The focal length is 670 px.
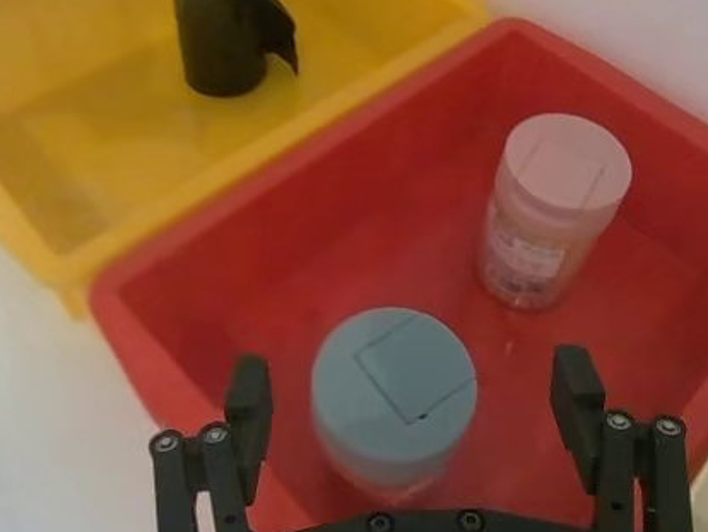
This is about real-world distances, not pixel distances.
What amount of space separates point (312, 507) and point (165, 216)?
0.124m

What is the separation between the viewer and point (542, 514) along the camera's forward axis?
26.4 cm

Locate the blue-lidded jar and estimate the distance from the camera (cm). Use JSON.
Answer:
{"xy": [394, 396], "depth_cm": 19.7}

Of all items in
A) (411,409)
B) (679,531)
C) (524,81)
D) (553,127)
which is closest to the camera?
(679,531)

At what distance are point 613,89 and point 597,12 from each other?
0.147ft

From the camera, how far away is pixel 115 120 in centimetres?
36.5

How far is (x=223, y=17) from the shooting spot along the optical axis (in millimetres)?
329

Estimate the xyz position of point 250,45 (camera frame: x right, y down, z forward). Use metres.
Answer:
(-0.055, -0.117, 0.353)

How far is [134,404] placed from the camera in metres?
0.283

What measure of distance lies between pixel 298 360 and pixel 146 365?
88 mm

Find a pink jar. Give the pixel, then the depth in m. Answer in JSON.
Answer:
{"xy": [553, 214], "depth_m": 0.246}

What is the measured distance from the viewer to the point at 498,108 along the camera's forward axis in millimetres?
347

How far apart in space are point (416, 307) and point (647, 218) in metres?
0.124

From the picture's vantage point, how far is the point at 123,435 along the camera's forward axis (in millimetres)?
277

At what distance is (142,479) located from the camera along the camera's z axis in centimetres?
26.8

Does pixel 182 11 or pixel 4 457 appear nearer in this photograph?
pixel 4 457

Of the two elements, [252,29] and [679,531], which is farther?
[252,29]

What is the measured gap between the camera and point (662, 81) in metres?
0.308

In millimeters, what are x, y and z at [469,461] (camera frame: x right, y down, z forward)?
(47, 78, 274)
